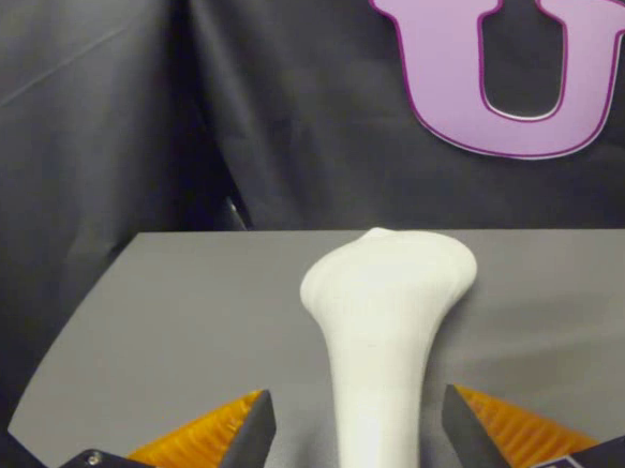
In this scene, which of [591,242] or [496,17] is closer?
[591,242]

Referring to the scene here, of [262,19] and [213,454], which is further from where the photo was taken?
[262,19]

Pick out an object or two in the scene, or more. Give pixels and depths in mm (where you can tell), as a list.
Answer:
- black cloth wall [72,122]
- white garment steamer [381,355]
- grey table [167,325]: 262 mm

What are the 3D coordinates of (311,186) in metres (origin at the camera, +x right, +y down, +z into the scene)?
(-0.003, -0.082, 0.531)

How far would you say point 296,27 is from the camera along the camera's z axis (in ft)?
1.203

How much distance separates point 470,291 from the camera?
0.220 meters

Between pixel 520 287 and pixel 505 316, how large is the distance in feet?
0.108

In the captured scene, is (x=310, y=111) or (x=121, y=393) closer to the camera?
(x=121, y=393)

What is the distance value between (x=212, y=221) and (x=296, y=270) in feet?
0.986

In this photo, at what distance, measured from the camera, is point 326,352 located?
21.2 cm

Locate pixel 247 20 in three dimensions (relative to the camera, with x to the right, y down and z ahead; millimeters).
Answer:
(-92, -304, 356)

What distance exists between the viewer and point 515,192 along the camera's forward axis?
46.1 cm

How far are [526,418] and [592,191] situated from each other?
484 millimetres

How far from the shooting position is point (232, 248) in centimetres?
32.6

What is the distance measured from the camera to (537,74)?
33.0cm

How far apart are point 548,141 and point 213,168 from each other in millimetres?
484

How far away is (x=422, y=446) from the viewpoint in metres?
0.141

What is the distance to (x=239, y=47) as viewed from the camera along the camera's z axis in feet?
1.253
